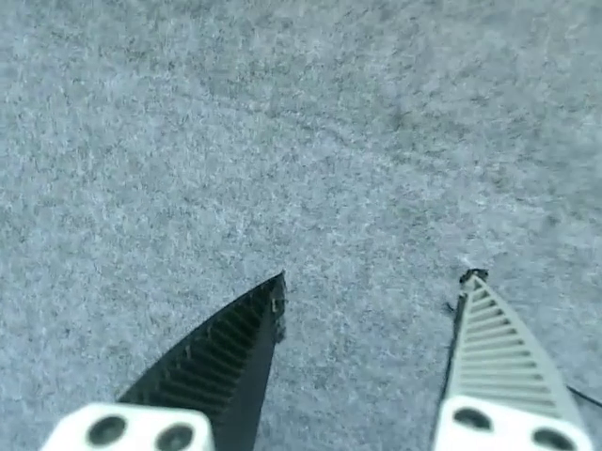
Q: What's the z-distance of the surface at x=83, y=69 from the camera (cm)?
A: 21.8 centimeters
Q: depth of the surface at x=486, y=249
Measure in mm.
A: 154 millimeters
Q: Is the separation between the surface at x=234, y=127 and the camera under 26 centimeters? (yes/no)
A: yes
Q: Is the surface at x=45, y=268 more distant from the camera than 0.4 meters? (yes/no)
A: no
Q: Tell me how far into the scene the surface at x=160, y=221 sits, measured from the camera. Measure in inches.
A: 7.8 inches
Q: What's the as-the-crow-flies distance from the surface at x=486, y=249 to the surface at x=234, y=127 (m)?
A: 0.115 meters
